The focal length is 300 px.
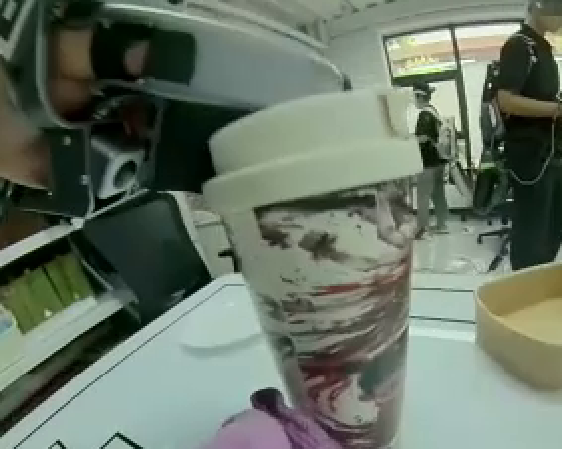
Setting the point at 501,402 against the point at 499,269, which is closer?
the point at 501,402

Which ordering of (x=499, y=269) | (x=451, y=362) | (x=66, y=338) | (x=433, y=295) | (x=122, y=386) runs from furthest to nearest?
(x=499, y=269)
(x=66, y=338)
(x=433, y=295)
(x=122, y=386)
(x=451, y=362)

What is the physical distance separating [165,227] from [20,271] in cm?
83.5

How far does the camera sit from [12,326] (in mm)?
1027

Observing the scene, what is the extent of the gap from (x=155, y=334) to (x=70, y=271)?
1.484 meters

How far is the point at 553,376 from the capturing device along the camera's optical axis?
0.164 metres

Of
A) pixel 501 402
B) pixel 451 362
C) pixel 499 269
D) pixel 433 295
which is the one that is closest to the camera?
pixel 501 402

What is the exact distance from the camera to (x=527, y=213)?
4.939 feet

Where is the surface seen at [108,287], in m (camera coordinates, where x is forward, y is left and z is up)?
(1.751, 1.096, -0.331)

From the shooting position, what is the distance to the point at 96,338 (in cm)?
173.5

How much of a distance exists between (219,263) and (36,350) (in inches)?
61.03

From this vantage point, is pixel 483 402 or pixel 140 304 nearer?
pixel 483 402

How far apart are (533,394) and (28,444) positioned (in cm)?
51.7

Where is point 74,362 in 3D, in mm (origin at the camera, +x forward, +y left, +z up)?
(1659, 1427, -821)

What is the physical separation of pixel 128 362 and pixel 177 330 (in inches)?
3.50

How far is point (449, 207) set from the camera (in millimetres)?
4185

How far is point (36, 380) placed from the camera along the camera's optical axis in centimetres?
142.8

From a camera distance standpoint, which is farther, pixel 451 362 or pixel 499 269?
pixel 499 269

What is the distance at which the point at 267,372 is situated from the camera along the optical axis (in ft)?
0.890

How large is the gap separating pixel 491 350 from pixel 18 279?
6.253 ft

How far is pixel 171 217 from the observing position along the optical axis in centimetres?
170.4

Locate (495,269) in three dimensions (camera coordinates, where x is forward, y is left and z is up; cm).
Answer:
(220.7, -176.9, -24.8)

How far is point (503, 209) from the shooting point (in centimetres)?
256.5
